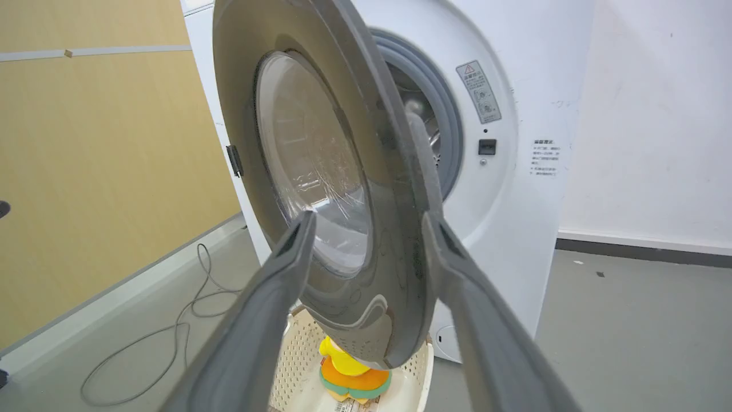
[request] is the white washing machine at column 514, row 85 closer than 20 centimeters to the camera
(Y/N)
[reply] N
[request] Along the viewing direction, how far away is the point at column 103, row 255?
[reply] roughly 84.8 centimeters
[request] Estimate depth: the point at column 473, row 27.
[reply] roughly 32.4 centimeters
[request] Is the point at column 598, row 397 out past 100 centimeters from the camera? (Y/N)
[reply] N
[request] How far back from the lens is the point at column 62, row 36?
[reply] roughly 69.6 centimeters
